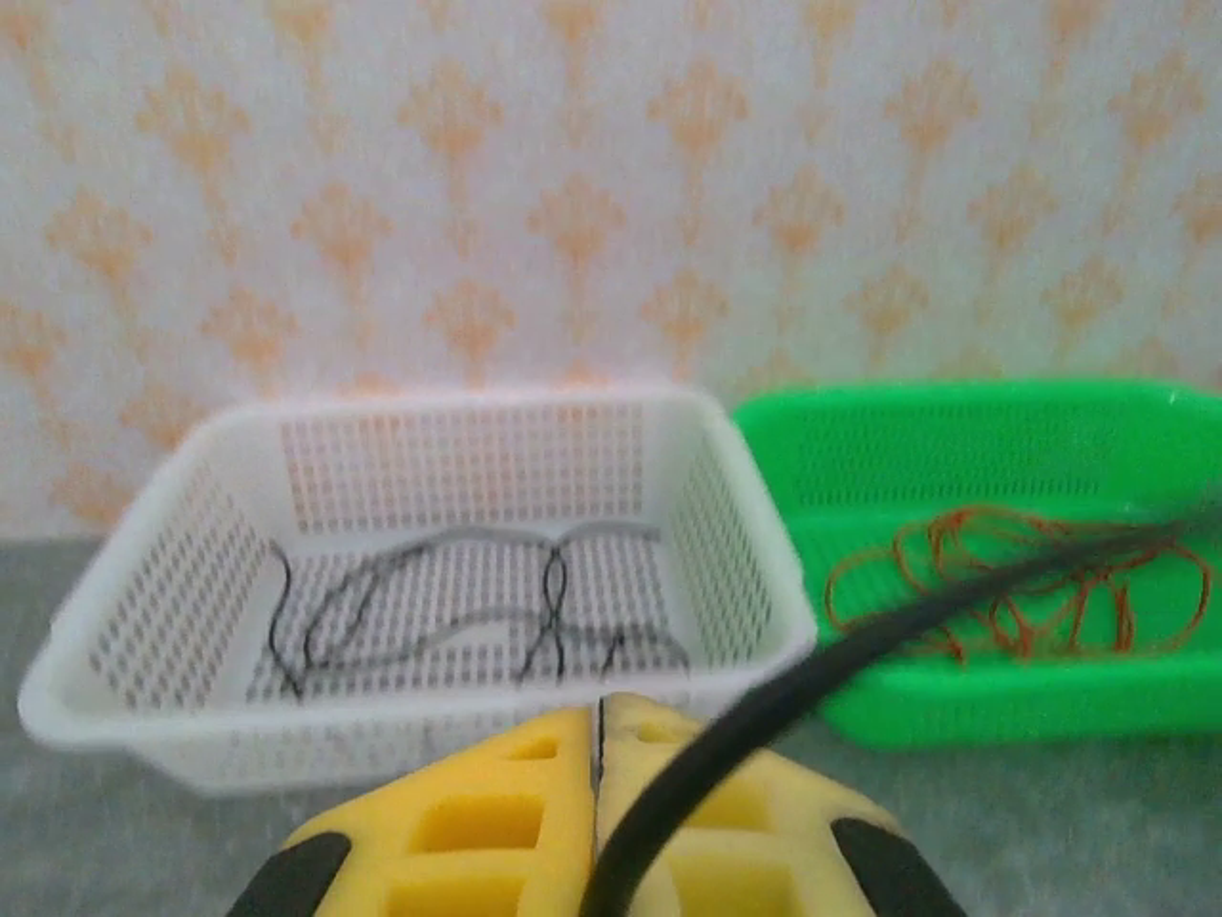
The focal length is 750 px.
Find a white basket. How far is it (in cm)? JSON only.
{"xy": [745, 554], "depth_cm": 40.9}
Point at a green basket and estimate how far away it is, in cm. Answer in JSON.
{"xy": [955, 709], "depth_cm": 36.0}
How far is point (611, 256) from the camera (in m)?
0.481
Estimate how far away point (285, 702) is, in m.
0.426
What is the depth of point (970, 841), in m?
0.365
